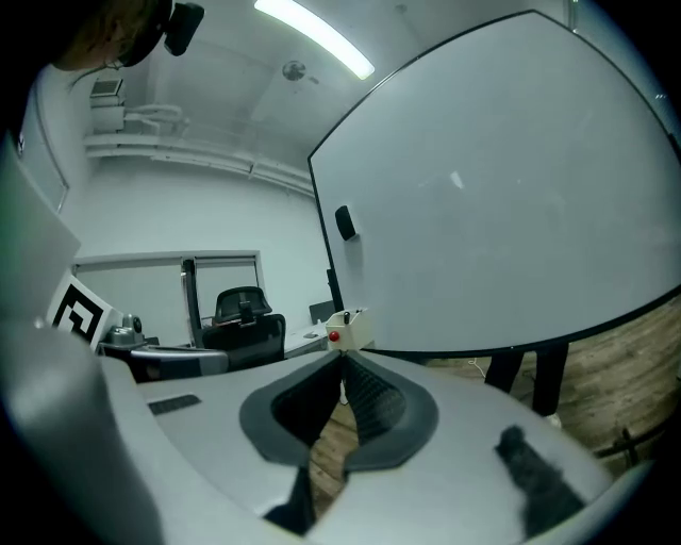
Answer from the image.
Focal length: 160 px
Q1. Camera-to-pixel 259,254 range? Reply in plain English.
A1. Close to 188 cm.

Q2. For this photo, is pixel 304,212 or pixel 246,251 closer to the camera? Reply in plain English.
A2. Pixel 246,251 is nearer.

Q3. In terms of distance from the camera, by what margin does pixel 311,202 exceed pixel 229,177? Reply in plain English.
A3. My estimate is 99 cm.

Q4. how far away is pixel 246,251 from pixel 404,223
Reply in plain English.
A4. Looks like 192 cm.

